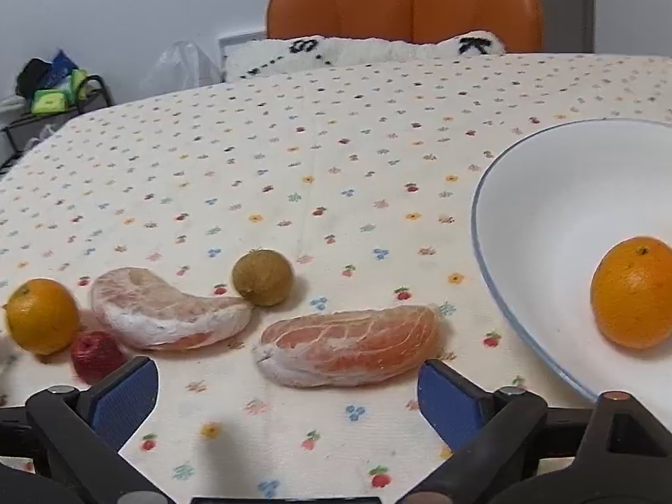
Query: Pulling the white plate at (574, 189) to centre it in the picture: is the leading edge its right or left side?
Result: Left.
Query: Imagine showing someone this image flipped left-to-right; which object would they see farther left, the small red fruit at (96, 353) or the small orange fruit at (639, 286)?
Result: The small orange fruit.
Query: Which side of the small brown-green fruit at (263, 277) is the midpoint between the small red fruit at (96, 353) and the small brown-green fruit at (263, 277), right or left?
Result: Left.
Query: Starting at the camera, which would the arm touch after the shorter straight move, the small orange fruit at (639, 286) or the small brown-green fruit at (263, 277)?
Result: The small orange fruit.
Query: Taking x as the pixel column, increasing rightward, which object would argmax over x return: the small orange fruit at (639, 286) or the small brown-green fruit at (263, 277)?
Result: The small orange fruit.
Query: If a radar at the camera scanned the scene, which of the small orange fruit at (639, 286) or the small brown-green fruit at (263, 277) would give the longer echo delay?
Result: The small brown-green fruit.
